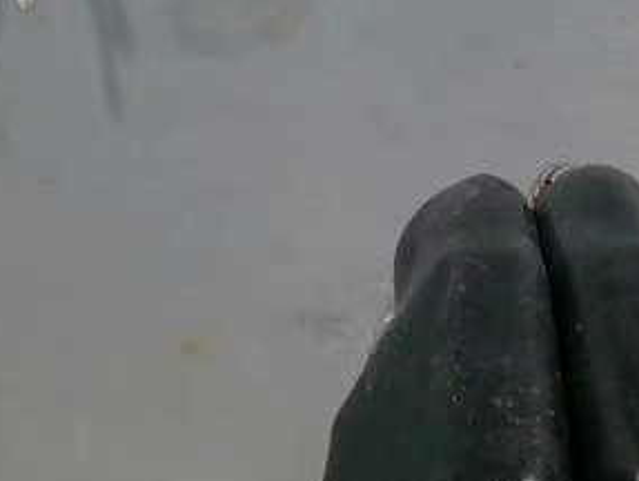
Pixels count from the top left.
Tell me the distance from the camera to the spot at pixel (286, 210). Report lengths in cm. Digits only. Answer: 46.8
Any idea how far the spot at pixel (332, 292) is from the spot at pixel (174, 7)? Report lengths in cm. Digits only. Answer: 16.4
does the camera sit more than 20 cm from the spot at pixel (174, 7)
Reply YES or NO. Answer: YES
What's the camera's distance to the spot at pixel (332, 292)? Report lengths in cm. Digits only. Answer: 47.9
